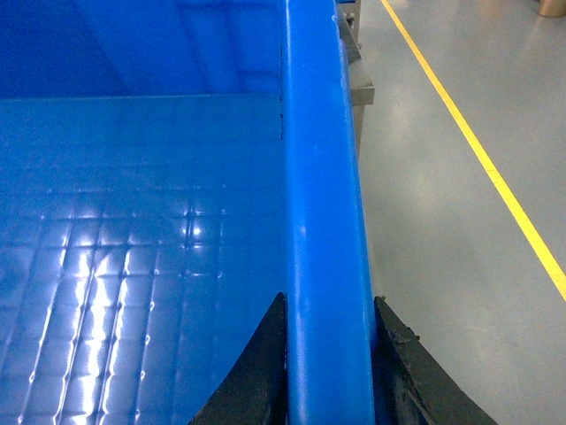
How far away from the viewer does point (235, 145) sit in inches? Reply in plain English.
The z-distance from the camera to point (235, 145) is 10.0 inches.
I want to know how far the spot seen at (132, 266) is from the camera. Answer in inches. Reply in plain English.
The spot seen at (132, 266) is at a depth of 9.2 inches.
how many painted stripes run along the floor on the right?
one
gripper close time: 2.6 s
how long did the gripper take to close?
2.6 s
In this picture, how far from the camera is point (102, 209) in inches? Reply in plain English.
The range from the camera to point (102, 209) is 10.2 inches.
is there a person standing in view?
No, nobody is visible.
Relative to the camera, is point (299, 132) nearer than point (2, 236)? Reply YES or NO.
YES
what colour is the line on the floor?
yellow
